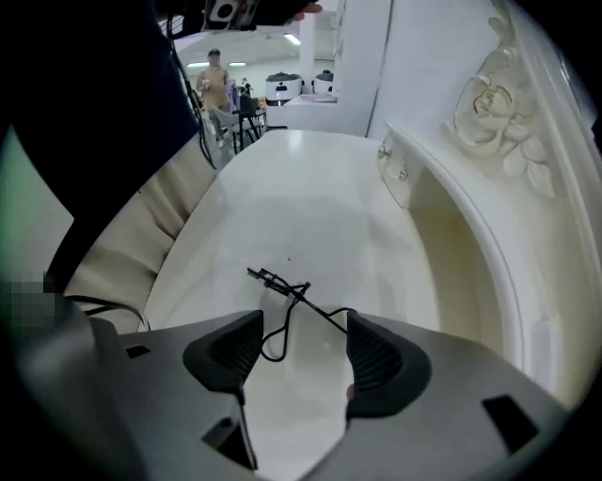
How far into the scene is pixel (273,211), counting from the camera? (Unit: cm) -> 18.3cm from the camera.
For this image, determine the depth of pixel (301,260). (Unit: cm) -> Estimated at 14.7cm.
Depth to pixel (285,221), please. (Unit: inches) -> Around 6.9in.
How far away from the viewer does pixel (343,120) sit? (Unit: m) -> Estimated at 0.833m.
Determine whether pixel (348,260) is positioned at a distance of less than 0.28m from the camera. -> yes
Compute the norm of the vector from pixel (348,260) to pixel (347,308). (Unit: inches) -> Straight line: 1.9in.
